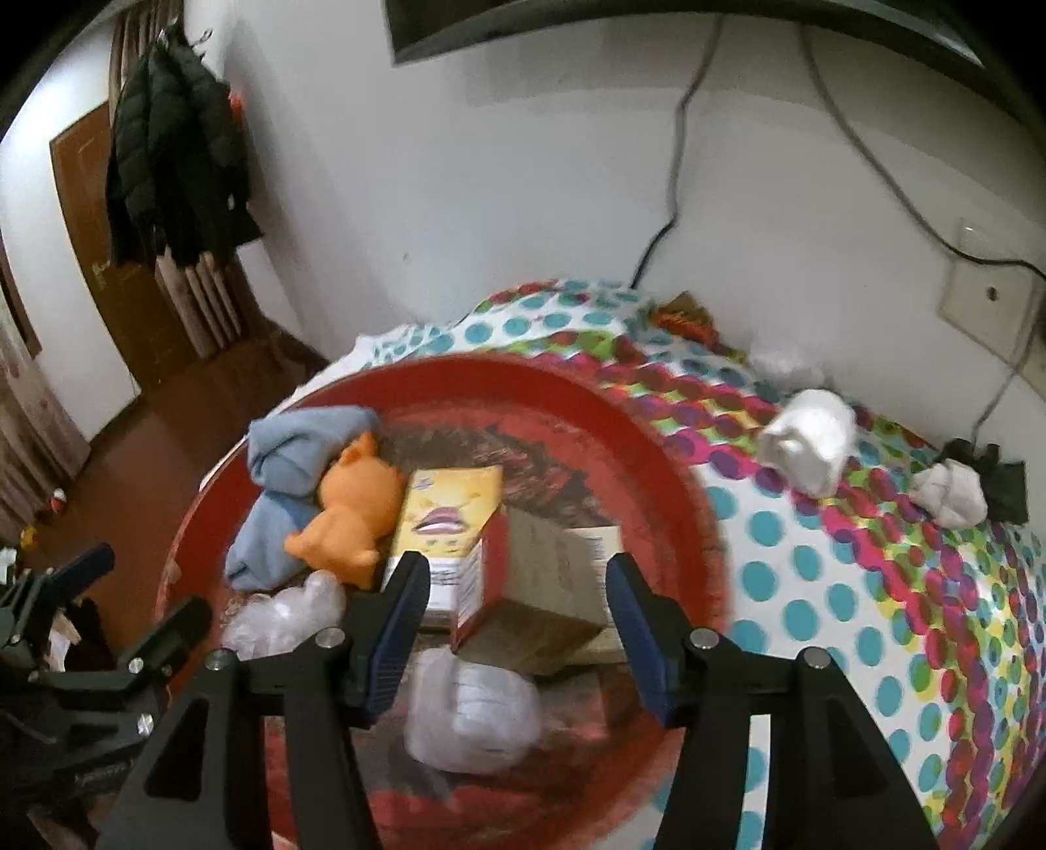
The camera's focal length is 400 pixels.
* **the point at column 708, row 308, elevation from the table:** 1 in.
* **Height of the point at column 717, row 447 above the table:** 0 in.
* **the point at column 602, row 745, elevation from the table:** 0 in.
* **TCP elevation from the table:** 3 in.
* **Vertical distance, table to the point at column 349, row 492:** 2 in.
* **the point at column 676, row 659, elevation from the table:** 4 in.
